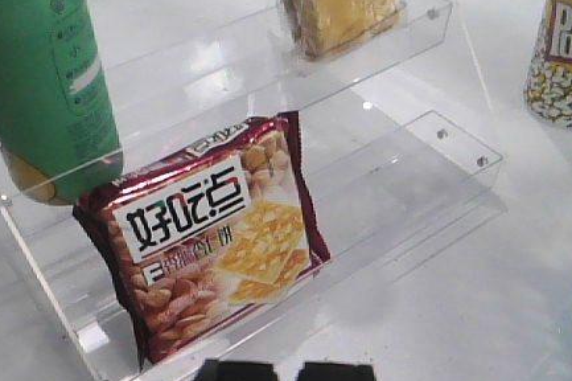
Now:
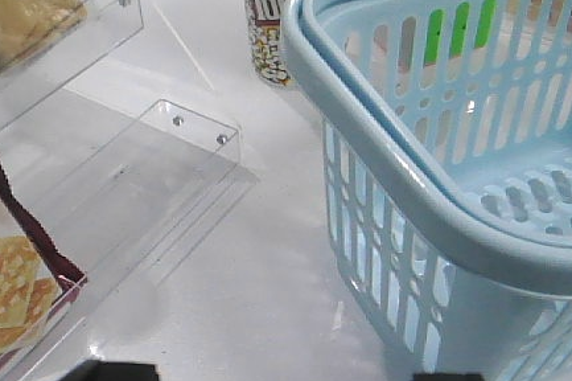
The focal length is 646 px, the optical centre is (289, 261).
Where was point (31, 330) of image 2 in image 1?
[278, 290]
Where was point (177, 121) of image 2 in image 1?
[441, 134]
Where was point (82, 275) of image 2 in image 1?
[329, 256]
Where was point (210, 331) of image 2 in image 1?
[432, 342]
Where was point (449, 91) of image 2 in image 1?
out of view
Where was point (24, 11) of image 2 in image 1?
[350, 9]
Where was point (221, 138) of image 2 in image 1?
[482, 160]
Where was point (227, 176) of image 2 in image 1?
[476, 198]
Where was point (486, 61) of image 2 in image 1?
out of view
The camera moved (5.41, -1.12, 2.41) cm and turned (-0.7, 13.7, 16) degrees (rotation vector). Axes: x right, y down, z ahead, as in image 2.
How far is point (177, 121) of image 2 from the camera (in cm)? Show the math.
In image 1: (441, 134)
Lens distortion: small
Without the rotation = (441, 134) rotated by (0.7, -13.7, -16) degrees = (245, 113)
Shift in x = 245 − 177 = 68 px
Pixels from centre = 245 − 289 = -44 px
Depth = (focal length × move right − pixels from centre × move ahead) / shift = (646 × 5.41 − (-44) × 2.41) / 68 = (3494.86 − (-106.04)) / 68 = 3600.9 / 68 = 53.0 cm
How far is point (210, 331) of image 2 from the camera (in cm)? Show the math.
In image 1: (432, 342)
Lens distortion: small
Without the rotation = (432, 342) rotated by (0.7, -13.7, -16) degrees = (292, 312)
Shift in x = 292 − 210 = 82 px
Pixels from centre = 292 − 289 = 3 px
Depth = (focal length × move right − pixels from centre × move ahead) / shift = (646 × 5.41 − 3 × 2.41) / 82 = (3494.86 − 7.23) / 82 = 3487.63 / 82 = 42.5 cm
